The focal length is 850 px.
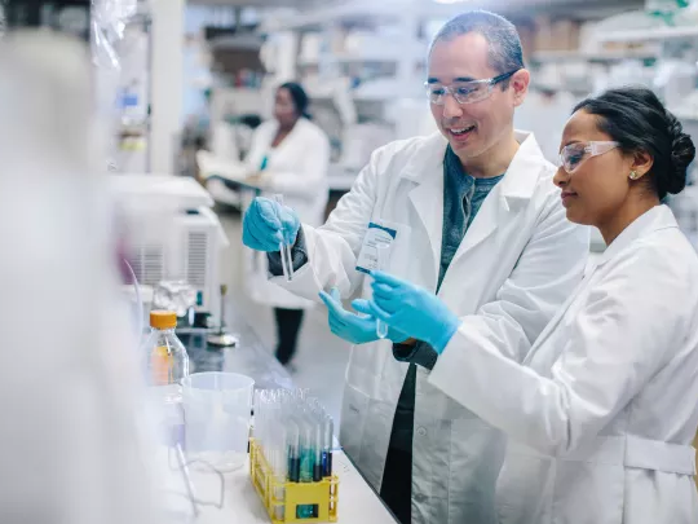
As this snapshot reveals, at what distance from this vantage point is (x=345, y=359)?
5790 mm

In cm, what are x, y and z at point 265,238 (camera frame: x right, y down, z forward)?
(-20, -6, 201)

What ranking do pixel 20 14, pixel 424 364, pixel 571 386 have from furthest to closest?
pixel 424 364 > pixel 571 386 > pixel 20 14

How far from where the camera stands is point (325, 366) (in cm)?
557

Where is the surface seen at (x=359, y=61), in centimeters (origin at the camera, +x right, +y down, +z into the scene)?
(11, -192, 811)

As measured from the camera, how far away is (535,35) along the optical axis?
23.1 ft

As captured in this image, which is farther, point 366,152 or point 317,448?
point 366,152

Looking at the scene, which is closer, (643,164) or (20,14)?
(20,14)

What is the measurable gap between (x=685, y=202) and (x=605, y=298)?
3.08m

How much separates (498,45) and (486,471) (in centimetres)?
99

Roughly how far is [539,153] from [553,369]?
76 cm

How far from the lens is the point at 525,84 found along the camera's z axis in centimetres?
203

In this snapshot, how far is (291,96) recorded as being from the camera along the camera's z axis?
5797mm

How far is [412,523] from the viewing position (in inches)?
79.1

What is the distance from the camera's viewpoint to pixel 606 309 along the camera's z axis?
1.48 m

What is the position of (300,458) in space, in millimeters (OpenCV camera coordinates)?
(-83, 339, 1459)

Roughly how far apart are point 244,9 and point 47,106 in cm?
1539

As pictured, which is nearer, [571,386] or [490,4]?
[571,386]

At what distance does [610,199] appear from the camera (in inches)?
64.9

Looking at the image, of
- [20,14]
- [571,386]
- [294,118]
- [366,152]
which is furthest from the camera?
[366,152]

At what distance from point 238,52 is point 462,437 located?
13.1m

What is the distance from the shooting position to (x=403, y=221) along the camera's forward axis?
216cm

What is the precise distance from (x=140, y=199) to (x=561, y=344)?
38.2 inches
